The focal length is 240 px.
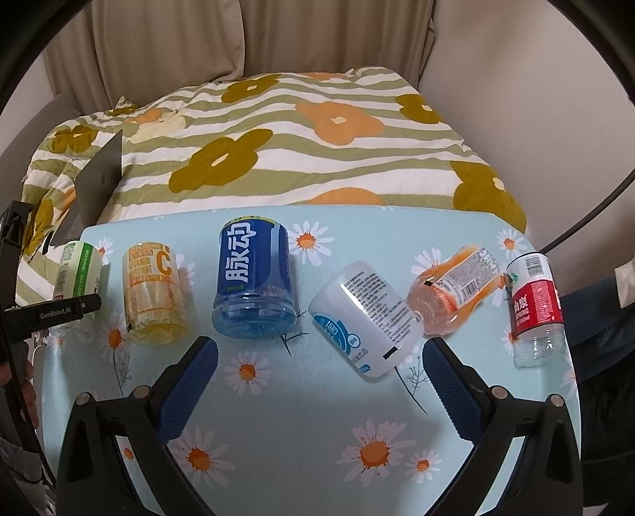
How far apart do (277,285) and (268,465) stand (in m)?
0.15

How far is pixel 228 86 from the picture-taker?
84.7cm

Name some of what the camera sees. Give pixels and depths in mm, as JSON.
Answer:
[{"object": "blue cup", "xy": [254, 284], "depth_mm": 164}, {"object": "white cup", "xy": [366, 317], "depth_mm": 160}]

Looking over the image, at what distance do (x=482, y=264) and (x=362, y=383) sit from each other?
15.2 centimetres

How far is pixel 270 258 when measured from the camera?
0.591ft

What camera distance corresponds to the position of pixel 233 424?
16.8cm

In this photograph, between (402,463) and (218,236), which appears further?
(218,236)

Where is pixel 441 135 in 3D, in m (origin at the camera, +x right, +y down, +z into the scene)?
(0.426, -0.467, 0.666)

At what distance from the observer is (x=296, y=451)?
0.16m

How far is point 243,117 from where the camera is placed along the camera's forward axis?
679 millimetres

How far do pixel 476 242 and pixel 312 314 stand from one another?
0.24m

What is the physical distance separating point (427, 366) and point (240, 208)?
254 millimetres

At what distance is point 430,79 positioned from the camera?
35.31 inches

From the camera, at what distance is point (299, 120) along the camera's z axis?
63.1 centimetres

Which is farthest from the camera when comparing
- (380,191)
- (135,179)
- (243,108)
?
(243,108)

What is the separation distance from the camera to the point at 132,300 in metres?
0.15

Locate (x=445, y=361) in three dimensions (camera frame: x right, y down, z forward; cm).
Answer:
(5.4, 3.8, 8.8)

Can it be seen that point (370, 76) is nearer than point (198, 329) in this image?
No
